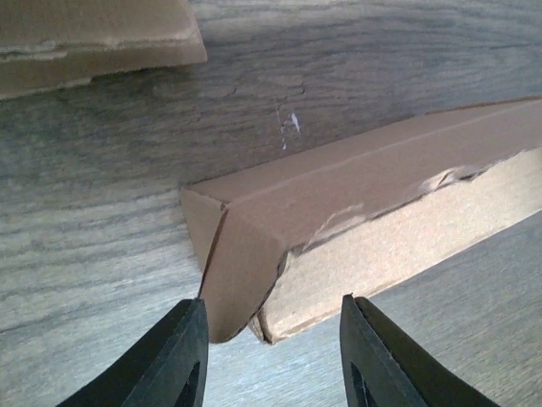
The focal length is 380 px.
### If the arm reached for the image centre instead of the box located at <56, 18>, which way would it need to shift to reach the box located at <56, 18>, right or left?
Left

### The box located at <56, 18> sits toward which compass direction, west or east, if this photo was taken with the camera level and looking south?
East

